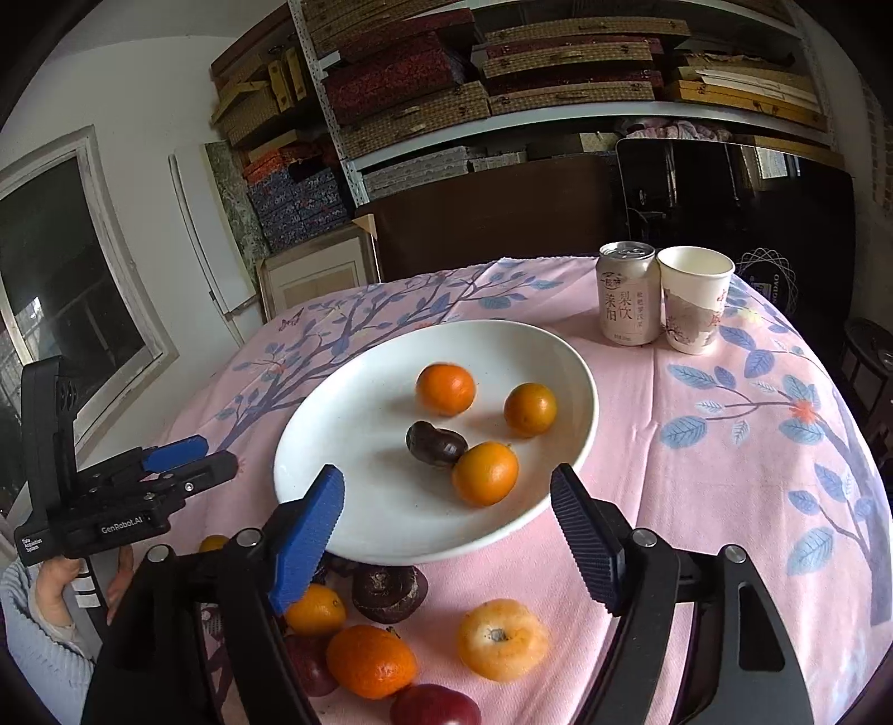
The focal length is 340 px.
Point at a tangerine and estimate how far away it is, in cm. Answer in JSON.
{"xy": [445, 386], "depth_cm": 25.9}
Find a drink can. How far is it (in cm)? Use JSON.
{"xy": [628, 270], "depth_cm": 25.6}
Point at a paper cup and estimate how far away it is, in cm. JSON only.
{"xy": [696, 275], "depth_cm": 20.8}
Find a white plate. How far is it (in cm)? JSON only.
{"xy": [404, 515], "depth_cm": 21.5}
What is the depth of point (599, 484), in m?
0.20
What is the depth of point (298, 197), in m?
1.24
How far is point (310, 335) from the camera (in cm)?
53.1
